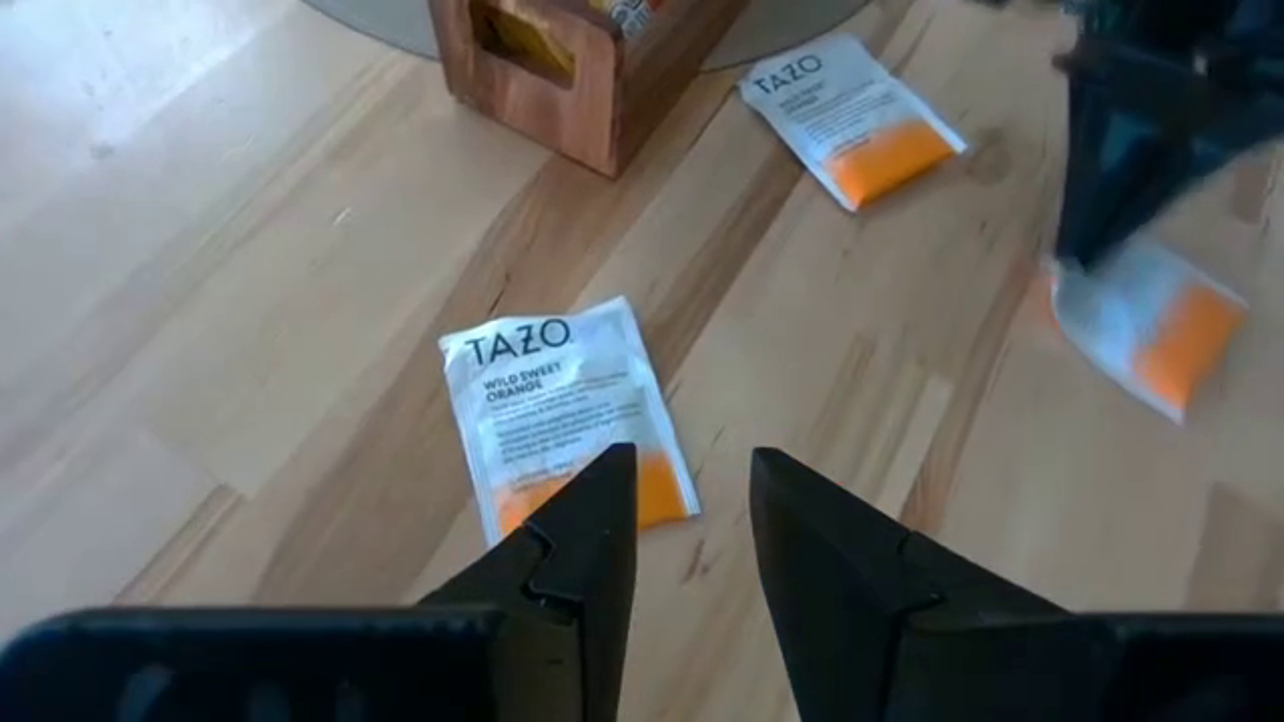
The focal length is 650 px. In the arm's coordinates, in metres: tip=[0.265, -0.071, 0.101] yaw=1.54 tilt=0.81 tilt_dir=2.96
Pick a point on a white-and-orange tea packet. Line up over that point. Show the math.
White-and-orange tea packet: pixel (1148, 313)
Where the gripper would land: (631, 569)
Offset right in the picture ≈ 0.200 m
Offset up in the picture ≈ 0.098 m
Picture right, in the arm's axes = (cos(yaw), sin(yaw)) = (cos(1.54), sin(1.54)) = (0.031, 1.000)
Picture up, in the arm's axes = (-sin(yaw), cos(yaw)) = (-1.000, 0.031)
Move = offset right × picture right + offset up × picture up = 0.200 × (0.031, 1.000) + 0.098 × (-1.000, 0.031) = (-0.092, 0.203) m
New position = tip + move = (0.265, -0.071) + (-0.092, 0.203) = (0.173, 0.132) m
Distance to move = √((-0.092)² + 0.203²) = 0.223 m
Lined up before moving (within 0.02 m)? 0.223 ≥ 0.02, so no
